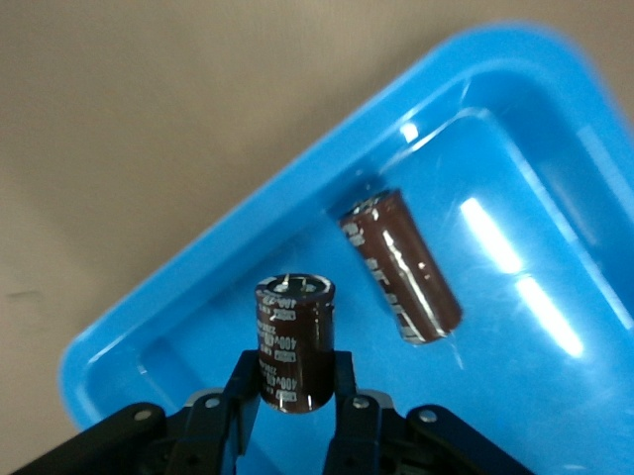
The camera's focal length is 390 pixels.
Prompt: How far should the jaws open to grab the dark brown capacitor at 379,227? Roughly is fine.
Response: 2cm.

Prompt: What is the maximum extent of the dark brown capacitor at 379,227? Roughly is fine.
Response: 6cm.

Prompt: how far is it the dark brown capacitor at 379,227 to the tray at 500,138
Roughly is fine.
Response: 7cm.

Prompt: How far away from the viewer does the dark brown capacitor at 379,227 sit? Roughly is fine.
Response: 15cm.

